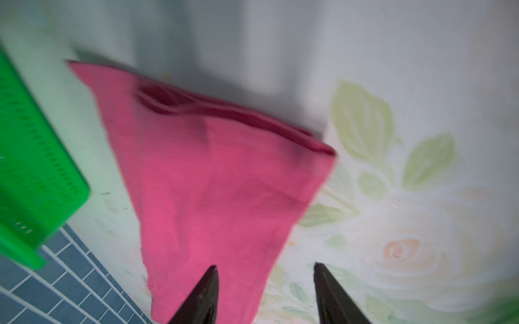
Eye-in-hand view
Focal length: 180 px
Looking down the gripper's axis, the fingertips are behind the cloth seen at (214, 182) by 3.1 in.
Relative to the jaws, the side-to-side position of the cloth seen at (214, 182) is 1.7 in left.
